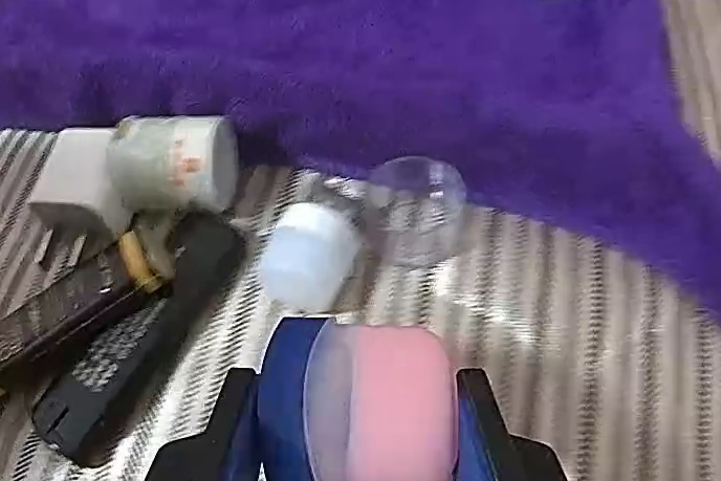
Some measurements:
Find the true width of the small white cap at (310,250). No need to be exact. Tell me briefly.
About 23 mm across.
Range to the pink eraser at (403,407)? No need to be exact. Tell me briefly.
It's roughly 107 mm from the lens.
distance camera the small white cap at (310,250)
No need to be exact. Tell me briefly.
It's roughly 166 mm from the lens.
